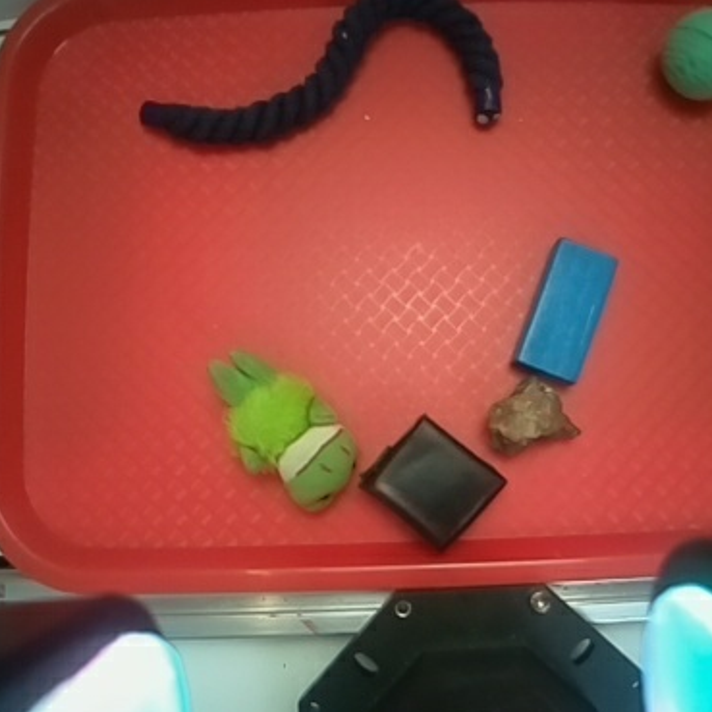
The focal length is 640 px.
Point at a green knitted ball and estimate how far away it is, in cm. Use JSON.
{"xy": [709, 53], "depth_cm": 28.1}
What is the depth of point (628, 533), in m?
0.286
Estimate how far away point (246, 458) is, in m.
0.265
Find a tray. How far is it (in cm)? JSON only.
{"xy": [365, 253], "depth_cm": 29.5}
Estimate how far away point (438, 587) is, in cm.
27.0
